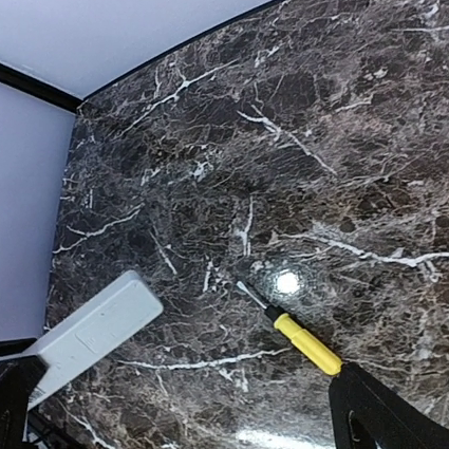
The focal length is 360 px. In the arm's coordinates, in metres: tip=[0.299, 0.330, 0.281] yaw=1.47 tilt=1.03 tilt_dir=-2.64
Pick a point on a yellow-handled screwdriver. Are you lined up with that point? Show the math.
Yellow-handled screwdriver: at (305, 341)
Where the gripper would land if it went straight down: (386, 333)
Gap right in the picture ≈ -0.076 m
Gap up in the picture ≈ -0.001 m
Picture right, in the arm's axes = (cos(yaw), sin(yaw)) = (cos(1.47), sin(1.47)) = (0.101, 0.995)
Picture up, in the arm's axes = (-sin(yaw), cos(yaw)) = (-0.995, 0.101)
Move = gap right × picture right + gap up × picture up = -0.076 × (0.101, 0.995) + (-0.001) × (-0.995, 0.101) = (-0.007, -0.076) m
Goal = tip + move = (0.299, 0.330) + (-0.007, -0.076) = (0.292, 0.254) m
Distance to move = √((-0.007)² + (-0.076)²) = 0.076 m
Lined up (within 0.02 m)? 0.076 ≥ 0.02, so no
